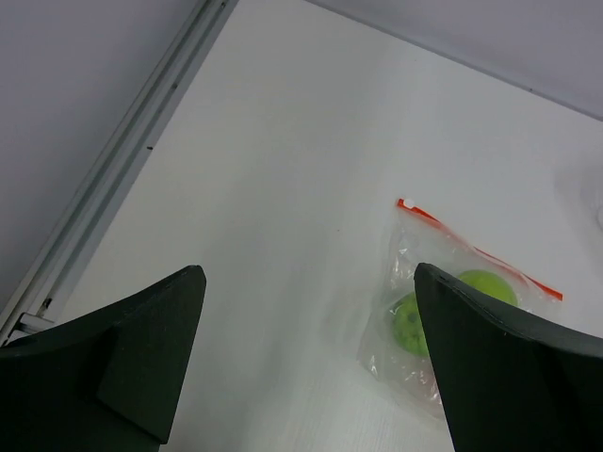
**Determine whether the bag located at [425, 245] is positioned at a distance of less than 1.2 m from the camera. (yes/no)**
Yes.

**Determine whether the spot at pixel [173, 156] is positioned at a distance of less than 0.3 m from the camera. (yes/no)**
No.

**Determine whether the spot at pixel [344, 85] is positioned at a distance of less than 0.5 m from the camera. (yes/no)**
No.

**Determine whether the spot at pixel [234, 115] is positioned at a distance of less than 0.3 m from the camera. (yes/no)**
No.

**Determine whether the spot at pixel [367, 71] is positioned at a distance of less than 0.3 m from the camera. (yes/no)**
No.

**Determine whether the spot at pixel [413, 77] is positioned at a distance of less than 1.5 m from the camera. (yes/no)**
Yes.

